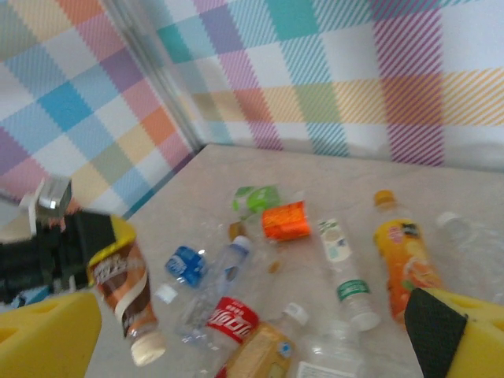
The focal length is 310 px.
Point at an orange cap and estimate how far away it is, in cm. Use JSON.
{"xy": [383, 196], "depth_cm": 47.1}
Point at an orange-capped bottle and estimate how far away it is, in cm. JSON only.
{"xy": [399, 243], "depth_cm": 38.5}
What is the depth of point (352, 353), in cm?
36.5
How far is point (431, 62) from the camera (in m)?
0.437
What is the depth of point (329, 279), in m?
0.453
